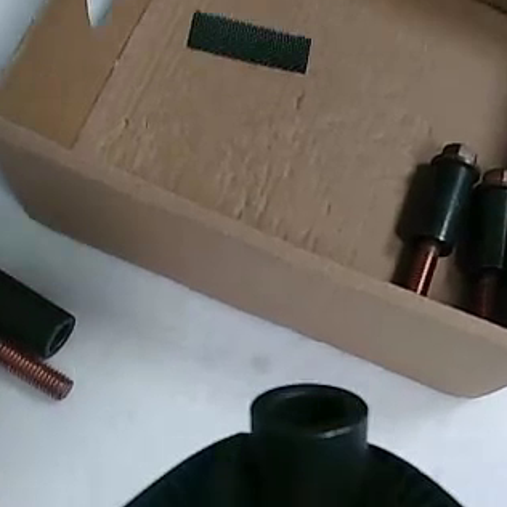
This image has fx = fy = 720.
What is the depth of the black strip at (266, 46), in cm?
29.4
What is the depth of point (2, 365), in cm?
25.2
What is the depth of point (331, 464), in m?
0.120
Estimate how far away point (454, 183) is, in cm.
28.5
